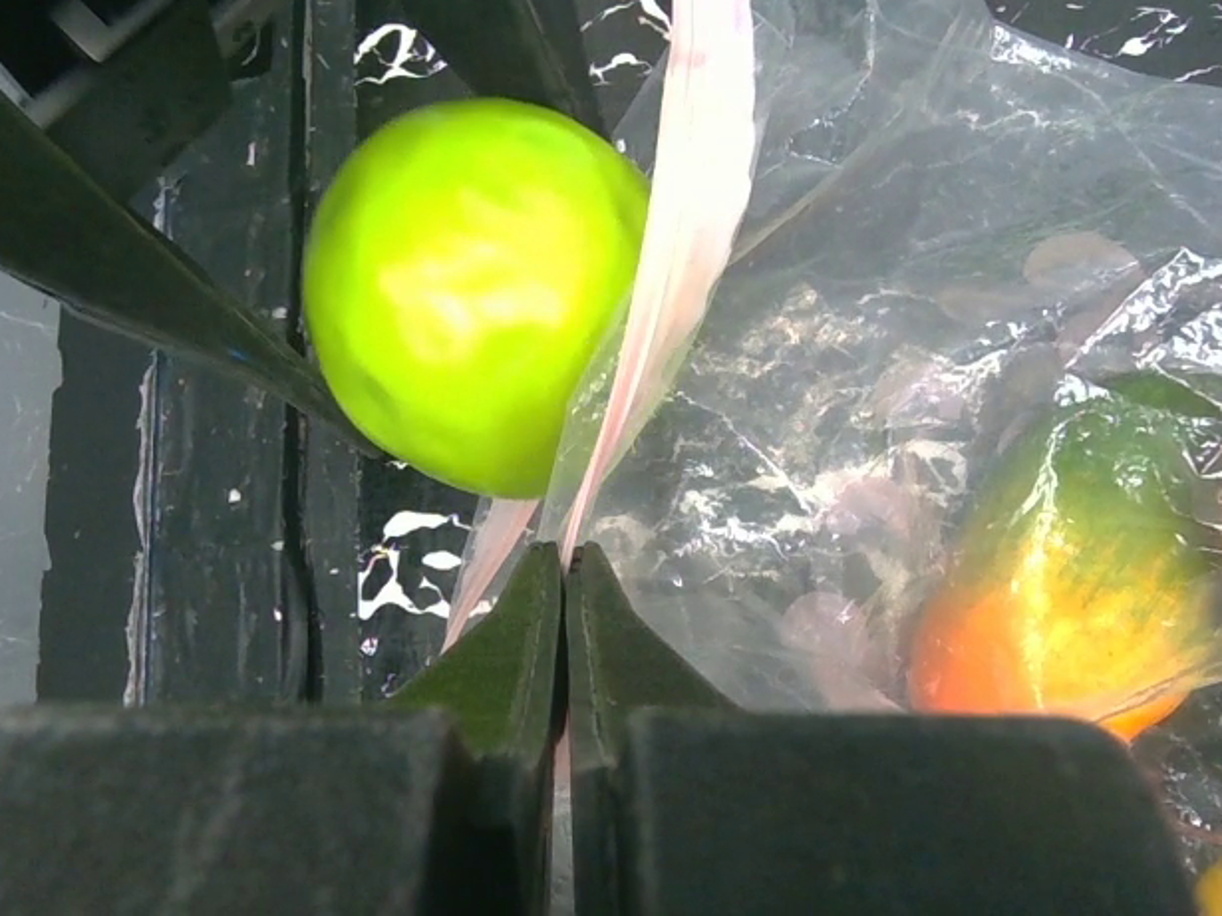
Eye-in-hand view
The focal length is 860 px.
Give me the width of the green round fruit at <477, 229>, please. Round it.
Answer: 6 cm
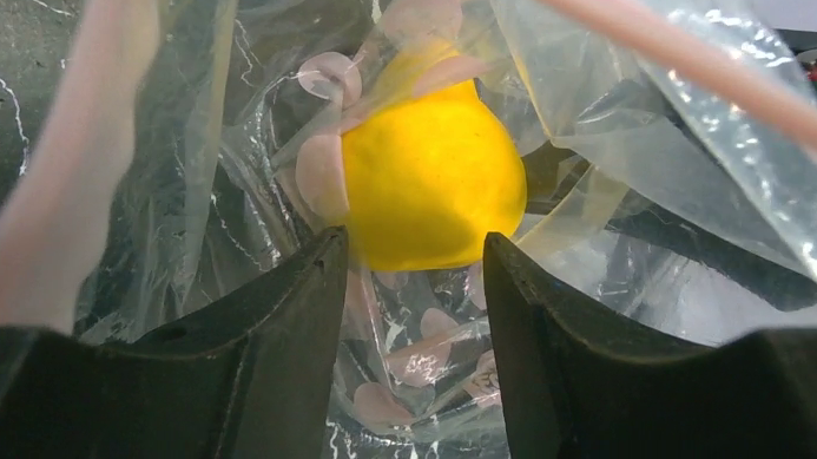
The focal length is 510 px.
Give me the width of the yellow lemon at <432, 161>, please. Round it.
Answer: 6 cm
